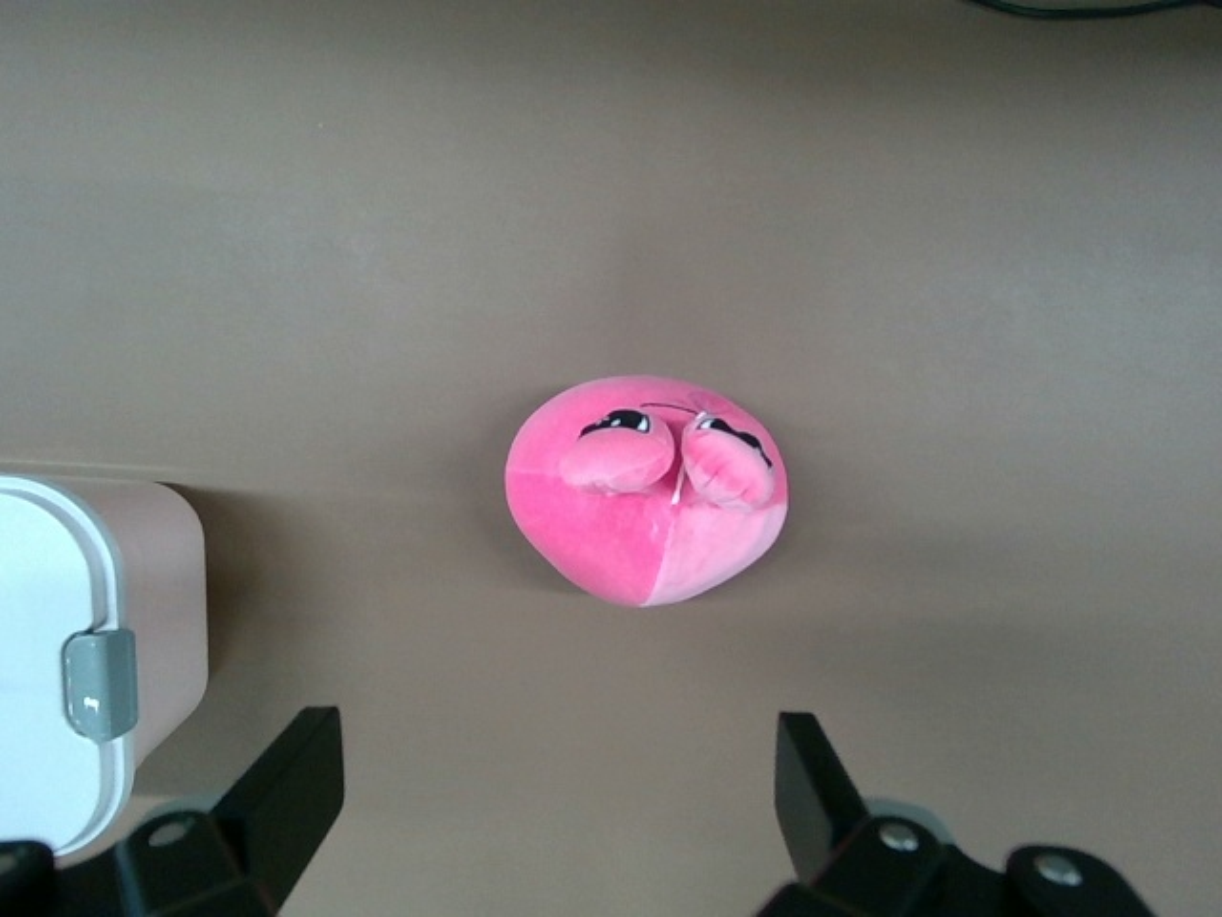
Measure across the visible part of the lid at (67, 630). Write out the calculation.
Physical span ≈ 21.6 cm
Edges: (67, 493), (67, 851)
Apparent span = 851 - 493 = 358 px
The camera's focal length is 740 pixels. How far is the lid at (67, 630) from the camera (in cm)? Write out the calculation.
Distance = focal length × physical span / apparent span = 740 × 21.6 / 358 = 44.6 cm
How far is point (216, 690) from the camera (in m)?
0.587
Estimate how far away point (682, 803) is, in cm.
59.0
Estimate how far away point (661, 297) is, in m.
0.541
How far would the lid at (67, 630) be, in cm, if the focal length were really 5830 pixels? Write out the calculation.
Distance = focal length × physical span / apparent span = 5830 × 21.6 / 358 = 351.8 cm
